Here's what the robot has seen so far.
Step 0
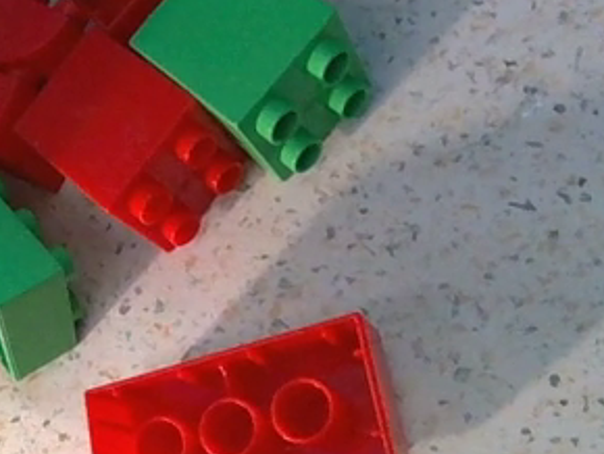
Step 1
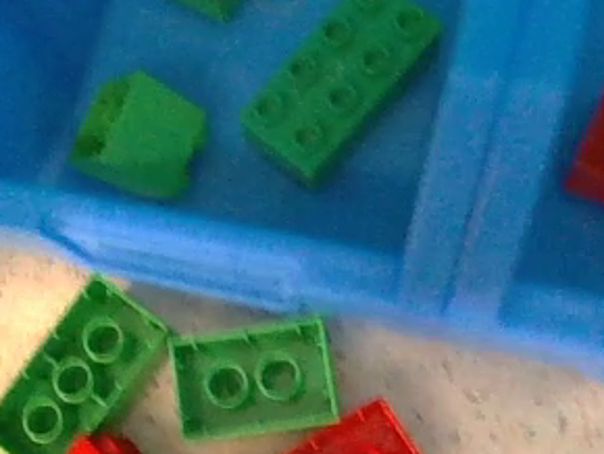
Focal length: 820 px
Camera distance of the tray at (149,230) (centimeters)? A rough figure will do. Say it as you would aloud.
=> Twenty-two centimetres.
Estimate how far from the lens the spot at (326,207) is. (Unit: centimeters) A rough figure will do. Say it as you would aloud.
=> Twenty-eight centimetres.
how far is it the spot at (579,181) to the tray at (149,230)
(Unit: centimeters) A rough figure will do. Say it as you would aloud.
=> Thirteen centimetres.
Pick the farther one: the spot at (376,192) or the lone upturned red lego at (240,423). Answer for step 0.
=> The spot at (376,192).
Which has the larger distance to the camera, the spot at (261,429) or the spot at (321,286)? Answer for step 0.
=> The spot at (321,286).
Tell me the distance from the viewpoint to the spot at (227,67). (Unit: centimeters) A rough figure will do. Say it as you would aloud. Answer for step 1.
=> Twenty-nine centimetres.
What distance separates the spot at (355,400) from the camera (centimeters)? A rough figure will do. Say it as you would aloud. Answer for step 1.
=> Twenty-six centimetres.
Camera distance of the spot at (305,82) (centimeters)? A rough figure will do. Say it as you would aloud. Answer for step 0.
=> Eighteen centimetres.
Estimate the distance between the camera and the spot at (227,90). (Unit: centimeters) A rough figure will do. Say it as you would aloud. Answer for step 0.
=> Eighteen centimetres.
